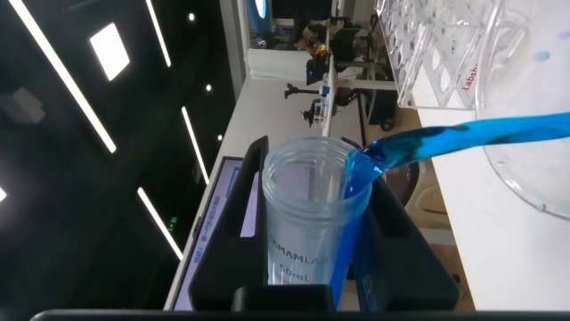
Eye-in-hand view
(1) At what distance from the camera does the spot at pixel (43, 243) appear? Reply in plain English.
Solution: Roughly 3.00 metres.
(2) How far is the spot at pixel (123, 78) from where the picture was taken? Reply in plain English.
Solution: Looks like 3.76 metres.
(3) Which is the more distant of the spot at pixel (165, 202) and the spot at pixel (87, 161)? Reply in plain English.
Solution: The spot at pixel (165, 202), it's more distant.
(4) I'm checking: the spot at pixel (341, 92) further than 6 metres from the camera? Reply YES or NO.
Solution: NO
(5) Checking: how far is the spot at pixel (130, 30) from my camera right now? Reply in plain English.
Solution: It's 3.76 metres away.
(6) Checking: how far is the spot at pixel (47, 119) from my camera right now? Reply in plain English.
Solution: Approximately 2.89 metres.
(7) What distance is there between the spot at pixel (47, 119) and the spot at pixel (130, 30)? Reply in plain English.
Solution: About 1.61 metres, straight-line.
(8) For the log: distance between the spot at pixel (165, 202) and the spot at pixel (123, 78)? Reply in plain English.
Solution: Best guess: 2.10 metres.
